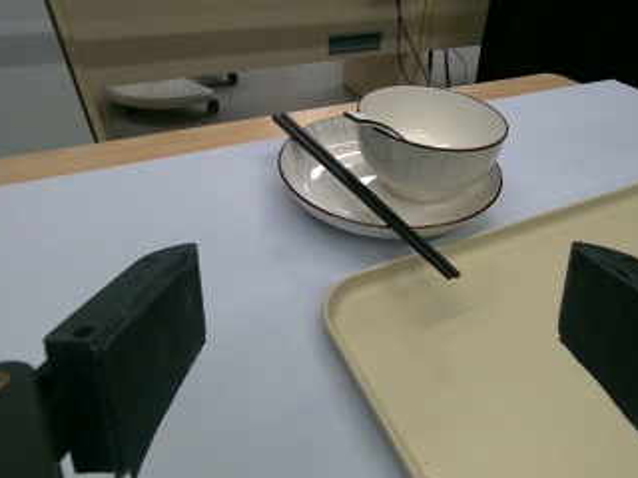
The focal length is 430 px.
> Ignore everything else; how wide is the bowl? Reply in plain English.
99 mm or so.
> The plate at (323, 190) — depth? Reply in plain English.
Maybe 358 mm.
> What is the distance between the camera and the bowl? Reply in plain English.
I'd say 296 mm.
